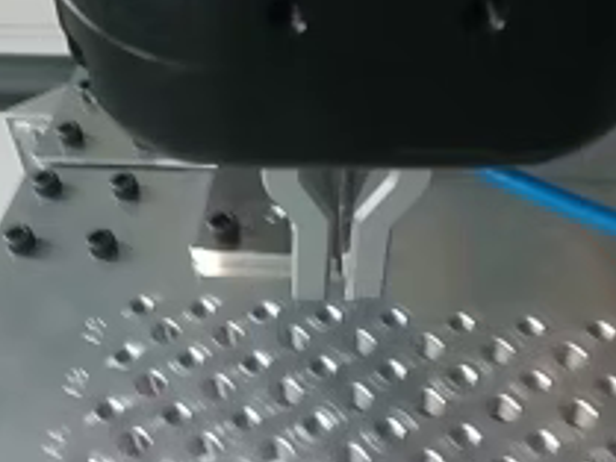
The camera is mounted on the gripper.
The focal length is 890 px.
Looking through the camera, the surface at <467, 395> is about 25.3 cm away.
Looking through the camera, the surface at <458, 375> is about 25.8 cm away.
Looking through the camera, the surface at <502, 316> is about 27.3 cm away.
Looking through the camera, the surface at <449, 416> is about 24.8 cm away.
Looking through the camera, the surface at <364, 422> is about 24.8 cm away.
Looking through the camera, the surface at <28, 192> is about 32.8 cm away.
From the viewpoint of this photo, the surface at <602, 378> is 25.5 cm away.
